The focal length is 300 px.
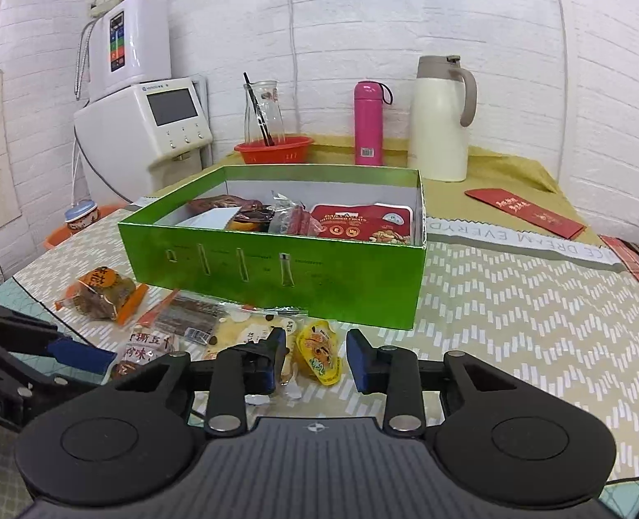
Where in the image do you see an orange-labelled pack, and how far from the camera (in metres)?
(103, 293), 0.218 metres

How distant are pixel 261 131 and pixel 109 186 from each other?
54.2 cm

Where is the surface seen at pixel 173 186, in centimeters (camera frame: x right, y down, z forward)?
(-33.1, -16.7, 63.3)

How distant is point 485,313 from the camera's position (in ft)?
0.727

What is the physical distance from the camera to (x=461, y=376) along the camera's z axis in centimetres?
7.3

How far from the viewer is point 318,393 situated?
0.173 meters

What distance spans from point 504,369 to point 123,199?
97.1 cm

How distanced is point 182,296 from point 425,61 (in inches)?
23.10

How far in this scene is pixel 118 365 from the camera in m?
0.159

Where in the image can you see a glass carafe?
[270, 115]

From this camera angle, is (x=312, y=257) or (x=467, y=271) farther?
(x=467, y=271)

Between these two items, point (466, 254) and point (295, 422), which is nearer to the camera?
point (295, 422)

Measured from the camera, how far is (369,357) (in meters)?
0.099

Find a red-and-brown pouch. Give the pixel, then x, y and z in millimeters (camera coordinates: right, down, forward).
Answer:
(144, 349), at (-109, 56, 164)

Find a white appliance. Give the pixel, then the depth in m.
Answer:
(147,118), 0.619 m

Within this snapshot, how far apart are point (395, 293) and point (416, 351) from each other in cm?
4.3

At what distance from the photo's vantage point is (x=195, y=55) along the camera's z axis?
2.378 ft

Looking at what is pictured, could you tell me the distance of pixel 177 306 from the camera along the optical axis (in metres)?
0.241

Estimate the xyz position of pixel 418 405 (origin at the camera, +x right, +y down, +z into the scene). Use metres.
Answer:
(0.022, 0.033, 0.062)

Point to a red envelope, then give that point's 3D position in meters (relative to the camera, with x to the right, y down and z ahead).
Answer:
(526, 210), at (0.336, -0.079, 0.414)

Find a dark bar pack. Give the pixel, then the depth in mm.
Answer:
(188, 315), 229 mm

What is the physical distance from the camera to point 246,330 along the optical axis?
0.664ft

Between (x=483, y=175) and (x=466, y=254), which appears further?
(x=483, y=175)
